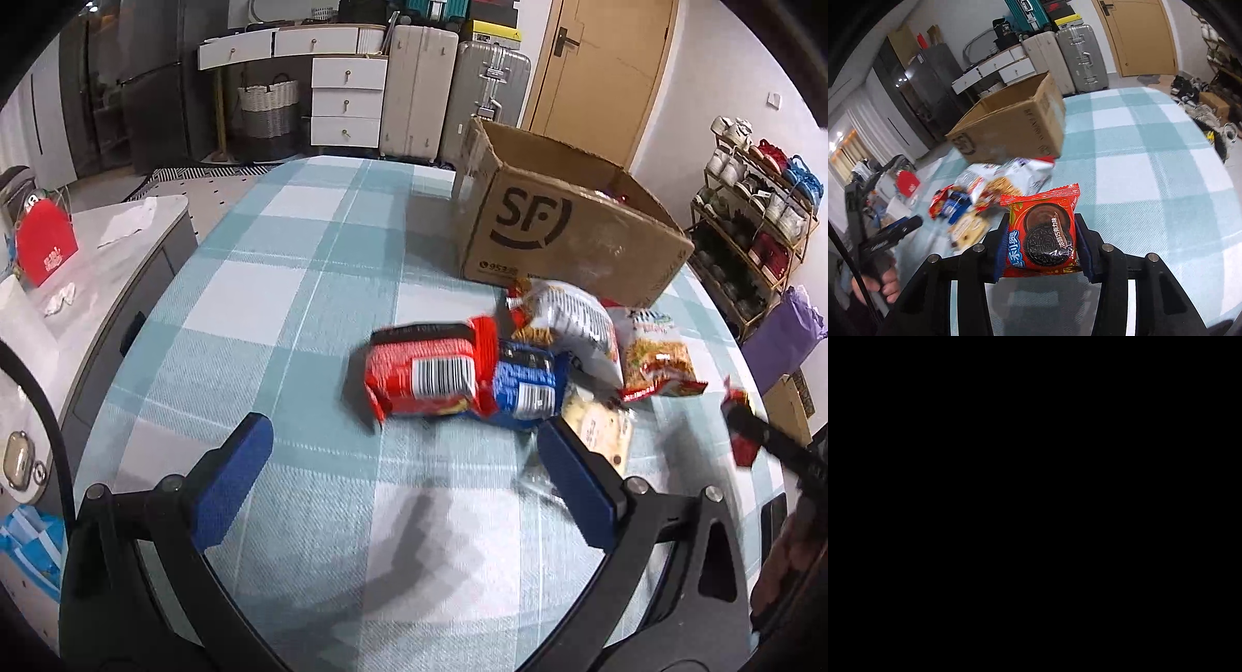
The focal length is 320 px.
The camera is separated from the surface at (529, 307) by eight inches.
The z-distance from the camera to the beige packet seen at (595, 424) is seven inches.
The distance from the camera to the white bag seen at (564, 321) is eight inches.
The depth of the open cardboard box seen at (569, 233) is nine inches.
Of the blue packet seen at (522, 389) and the surface at (301, 70), the more remote from the camera is the surface at (301, 70).
Of the pair the surface at (503, 62) and the orange noodle packet seen at (657, 362), the one farther out is the surface at (503, 62).
